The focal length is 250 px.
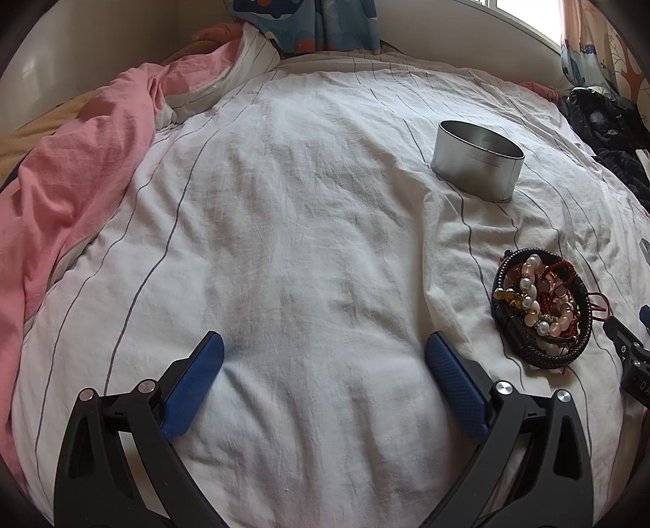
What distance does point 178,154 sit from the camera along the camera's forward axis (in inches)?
8.59

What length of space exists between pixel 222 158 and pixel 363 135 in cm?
13.5

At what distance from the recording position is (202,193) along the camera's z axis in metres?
0.183

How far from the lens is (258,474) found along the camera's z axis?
0.066m

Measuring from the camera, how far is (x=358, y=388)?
0.288 ft

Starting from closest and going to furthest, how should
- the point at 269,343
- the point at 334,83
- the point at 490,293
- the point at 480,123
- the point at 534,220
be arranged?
the point at 269,343
the point at 490,293
the point at 534,220
the point at 480,123
the point at 334,83

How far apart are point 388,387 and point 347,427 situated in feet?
0.072

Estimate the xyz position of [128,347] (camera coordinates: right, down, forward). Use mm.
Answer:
(-99, 42, 94)

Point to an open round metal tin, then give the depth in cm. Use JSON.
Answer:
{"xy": [477, 164], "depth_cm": 17.7}

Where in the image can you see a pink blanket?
(68, 195)

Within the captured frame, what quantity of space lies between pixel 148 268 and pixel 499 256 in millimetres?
241

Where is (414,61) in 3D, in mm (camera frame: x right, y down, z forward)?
(342, -762, 662)

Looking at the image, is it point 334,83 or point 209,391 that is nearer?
point 209,391

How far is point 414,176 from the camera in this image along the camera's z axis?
164 mm

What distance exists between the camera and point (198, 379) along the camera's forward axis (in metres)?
0.081

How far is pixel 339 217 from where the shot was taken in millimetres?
160

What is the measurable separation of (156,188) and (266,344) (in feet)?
0.614

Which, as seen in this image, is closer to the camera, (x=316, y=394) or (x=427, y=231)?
(x=316, y=394)

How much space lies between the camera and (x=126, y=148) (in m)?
0.174
